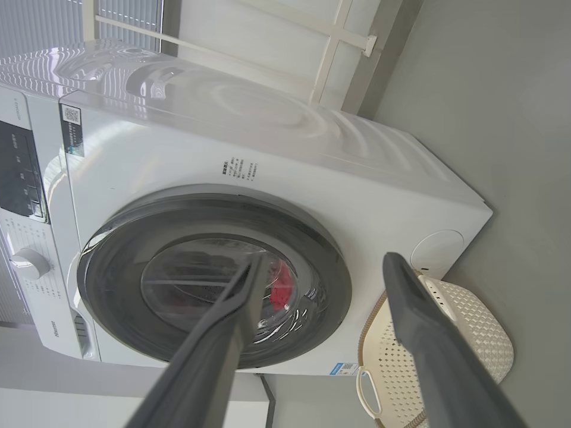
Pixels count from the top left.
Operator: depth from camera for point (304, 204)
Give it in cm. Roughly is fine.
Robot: 44 centimeters
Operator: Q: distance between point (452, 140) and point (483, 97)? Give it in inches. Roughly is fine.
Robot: 4 inches
